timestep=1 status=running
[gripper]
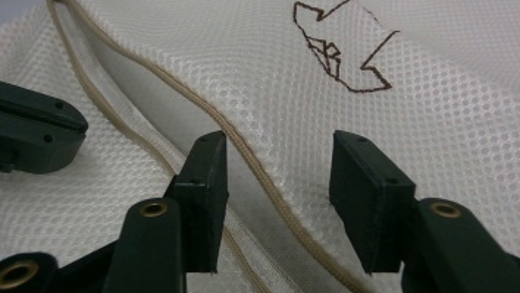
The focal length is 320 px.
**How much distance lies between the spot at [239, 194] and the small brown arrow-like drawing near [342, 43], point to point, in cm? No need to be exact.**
9

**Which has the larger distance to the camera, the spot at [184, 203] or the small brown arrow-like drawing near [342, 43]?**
small brown arrow-like drawing near [342, 43]

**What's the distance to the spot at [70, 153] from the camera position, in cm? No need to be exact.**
11

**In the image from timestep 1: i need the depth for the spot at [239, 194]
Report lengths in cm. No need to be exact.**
11

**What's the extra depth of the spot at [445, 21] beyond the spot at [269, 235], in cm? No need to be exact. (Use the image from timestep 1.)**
7

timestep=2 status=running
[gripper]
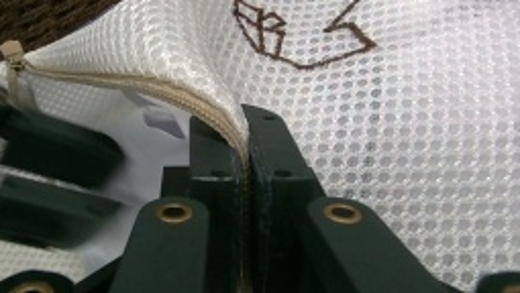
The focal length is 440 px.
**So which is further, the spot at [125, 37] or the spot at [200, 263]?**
spot at [125, 37]

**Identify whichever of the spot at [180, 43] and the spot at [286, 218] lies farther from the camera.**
spot at [180, 43]

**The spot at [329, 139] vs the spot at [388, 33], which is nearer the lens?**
spot at [329, 139]

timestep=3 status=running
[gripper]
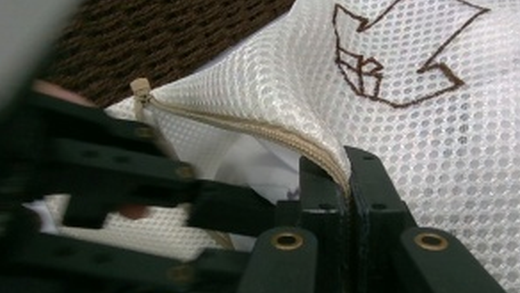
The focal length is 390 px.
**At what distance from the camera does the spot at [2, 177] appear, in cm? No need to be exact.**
11

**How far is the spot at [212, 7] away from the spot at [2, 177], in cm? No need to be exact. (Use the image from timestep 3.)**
23

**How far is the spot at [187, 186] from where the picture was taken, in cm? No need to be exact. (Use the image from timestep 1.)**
7

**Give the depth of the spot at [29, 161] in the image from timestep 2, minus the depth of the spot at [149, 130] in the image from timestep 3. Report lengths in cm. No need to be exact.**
-2

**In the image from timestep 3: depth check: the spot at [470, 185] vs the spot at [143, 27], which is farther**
spot at [143, 27]

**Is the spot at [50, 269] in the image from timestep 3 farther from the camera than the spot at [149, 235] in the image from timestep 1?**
yep

